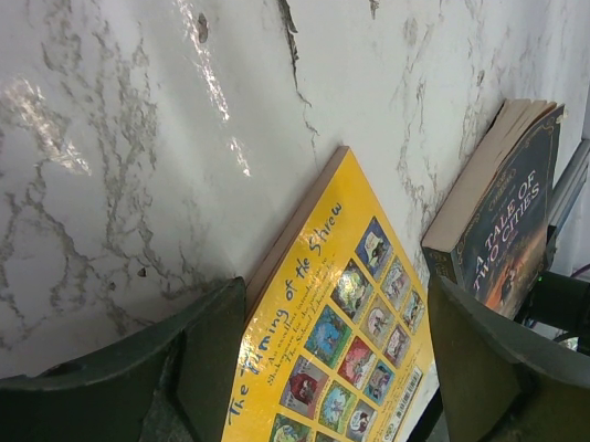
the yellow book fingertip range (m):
0.064
